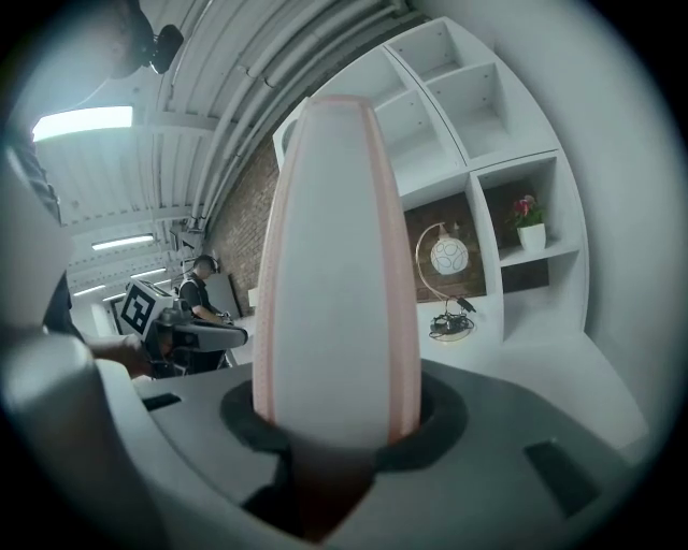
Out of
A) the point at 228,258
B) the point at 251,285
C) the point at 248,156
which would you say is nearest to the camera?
the point at 248,156

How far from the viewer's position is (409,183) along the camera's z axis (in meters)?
0.617

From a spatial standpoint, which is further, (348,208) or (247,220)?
(247,220)

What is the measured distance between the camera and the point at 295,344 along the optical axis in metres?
0.060

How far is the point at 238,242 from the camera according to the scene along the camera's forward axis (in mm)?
1860

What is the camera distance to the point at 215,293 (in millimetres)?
1990

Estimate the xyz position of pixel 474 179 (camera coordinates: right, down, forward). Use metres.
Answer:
(0.340, -0.241, 0.318)

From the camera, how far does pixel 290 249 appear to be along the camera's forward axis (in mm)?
68

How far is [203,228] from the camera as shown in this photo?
241.1 centimetres

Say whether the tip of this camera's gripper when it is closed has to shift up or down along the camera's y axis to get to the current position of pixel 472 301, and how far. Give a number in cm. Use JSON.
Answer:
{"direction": "down", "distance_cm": 6.5}

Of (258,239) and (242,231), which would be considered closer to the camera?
(258,239)

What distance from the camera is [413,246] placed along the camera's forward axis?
74.0 centimetres

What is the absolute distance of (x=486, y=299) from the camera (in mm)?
518

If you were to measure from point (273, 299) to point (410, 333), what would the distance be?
0.189 feet

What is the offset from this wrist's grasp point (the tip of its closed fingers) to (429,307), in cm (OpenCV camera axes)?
(39.0, 10.4, 56.0)

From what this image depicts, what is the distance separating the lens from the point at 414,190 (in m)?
0.420

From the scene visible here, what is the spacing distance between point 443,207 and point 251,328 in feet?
5.719

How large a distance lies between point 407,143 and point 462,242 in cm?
49.4

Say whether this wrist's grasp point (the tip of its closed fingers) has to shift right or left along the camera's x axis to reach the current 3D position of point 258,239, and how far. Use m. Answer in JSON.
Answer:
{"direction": "left", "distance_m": 0.870}

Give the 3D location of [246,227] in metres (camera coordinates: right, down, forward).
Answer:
(-1.104, -0.519, 1.653)

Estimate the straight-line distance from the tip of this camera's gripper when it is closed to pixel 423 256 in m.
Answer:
0.739

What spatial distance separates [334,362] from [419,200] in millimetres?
637

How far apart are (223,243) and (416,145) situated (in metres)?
2.810

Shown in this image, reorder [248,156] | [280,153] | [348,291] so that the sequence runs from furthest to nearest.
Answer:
[248,156] → [280,153] → [348,291]

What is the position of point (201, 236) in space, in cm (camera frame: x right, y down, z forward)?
(-292.4, -73.8, 266.9)

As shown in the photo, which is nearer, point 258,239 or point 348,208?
point 348,208

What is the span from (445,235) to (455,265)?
113mm
